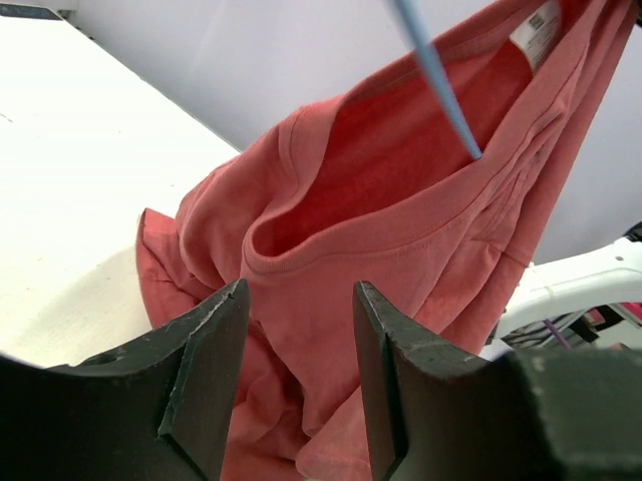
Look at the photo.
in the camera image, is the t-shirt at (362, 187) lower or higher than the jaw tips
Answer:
higher
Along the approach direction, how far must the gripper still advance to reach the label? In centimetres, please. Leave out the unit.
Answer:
11.0
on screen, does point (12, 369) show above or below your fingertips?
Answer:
below
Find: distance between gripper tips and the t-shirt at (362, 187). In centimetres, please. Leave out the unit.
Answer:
9.5
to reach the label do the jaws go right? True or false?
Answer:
true
